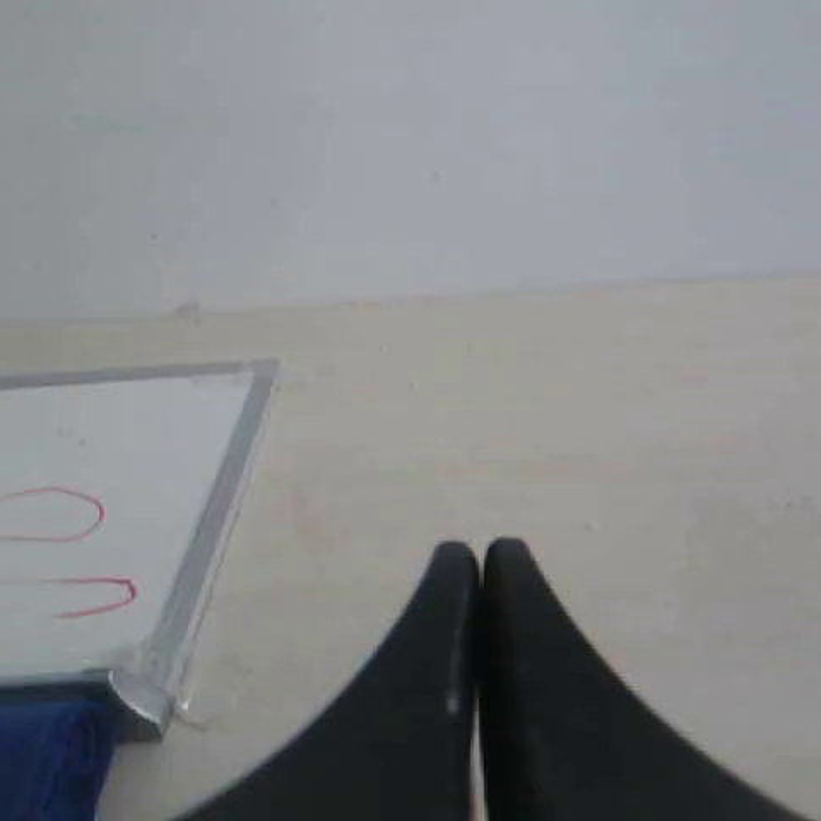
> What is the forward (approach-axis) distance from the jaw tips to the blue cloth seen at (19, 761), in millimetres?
The blue cloth seen at (19, 761) is 130 mm ahead.
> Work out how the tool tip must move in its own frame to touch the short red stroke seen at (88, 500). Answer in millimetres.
Using the gripper's own axes, the move from the fingertips to the short red stroke seen at (88, 500) is 219 mm to the left, 159 mm down and 322 mm forward.
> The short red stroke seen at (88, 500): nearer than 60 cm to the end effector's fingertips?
Yes.
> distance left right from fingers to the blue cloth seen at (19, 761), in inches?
About 6.3 in to the left.
